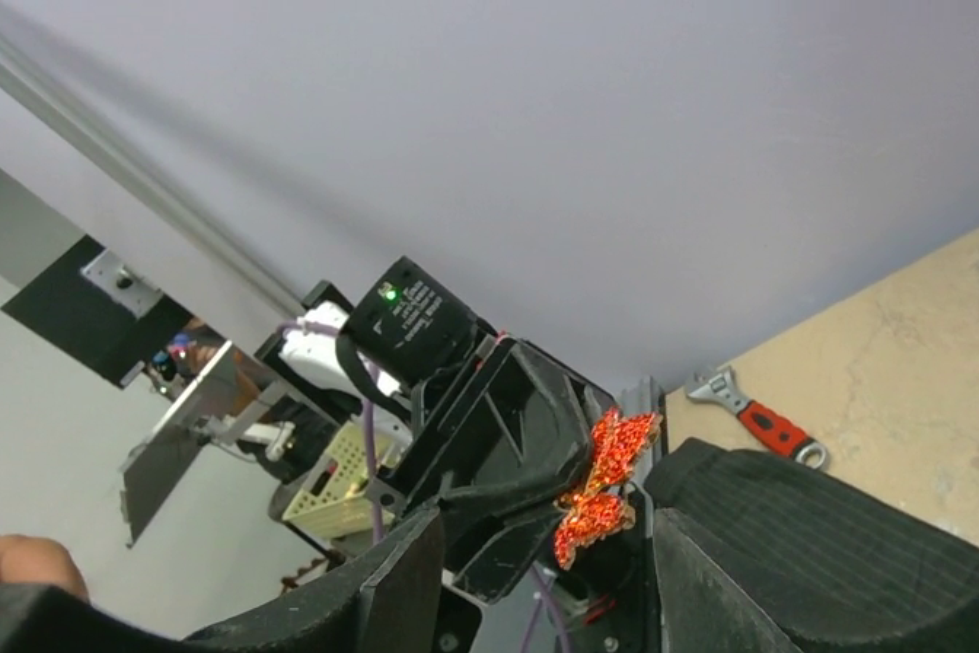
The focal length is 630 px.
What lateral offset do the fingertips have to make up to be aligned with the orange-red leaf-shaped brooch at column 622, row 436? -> Just about 2.0 centimetres to the right.
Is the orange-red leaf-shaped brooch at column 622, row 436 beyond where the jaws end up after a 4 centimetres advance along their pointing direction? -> no
